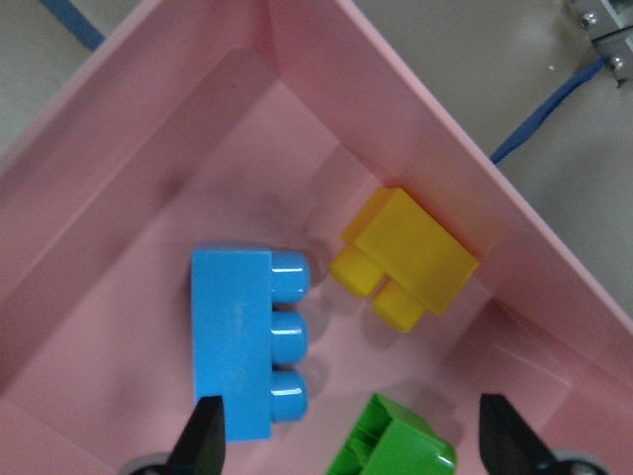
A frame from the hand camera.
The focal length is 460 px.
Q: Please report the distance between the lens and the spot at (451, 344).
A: 29 cm
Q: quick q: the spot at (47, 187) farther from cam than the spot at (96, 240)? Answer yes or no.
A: no
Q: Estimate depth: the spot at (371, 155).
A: 24 cm
